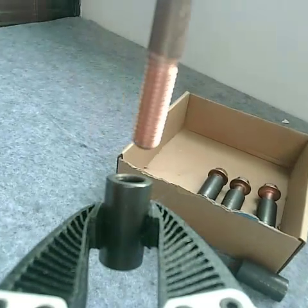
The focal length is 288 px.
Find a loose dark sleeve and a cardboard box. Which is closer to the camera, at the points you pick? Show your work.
Loose dark sleeve: at (260, 278), depth ≈ 21.3 cm
Cardboard box: at (296, 193), depth ≈ 26.7 cm
Depths: 21.3 < 26.7
Closer: loose dark sleeve
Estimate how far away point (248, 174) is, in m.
0.32
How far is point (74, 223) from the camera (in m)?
0.11
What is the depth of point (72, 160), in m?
0.31
